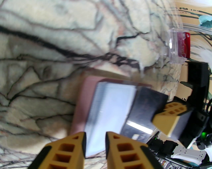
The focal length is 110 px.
Operator: How far ahead of the fingertips, along the approach axis, is the black credit card seen at (147, 103)?
A. 3 centimetres
B. 4 centimetres
Robot: B. 4 centimetres
Operator: Tell me the sideways offset of the black credit card seen at (147, 103) relative to the end effector.
A. 8 centimetres right
B. 8 centimetres left
Robot: A. 8 centimetres right
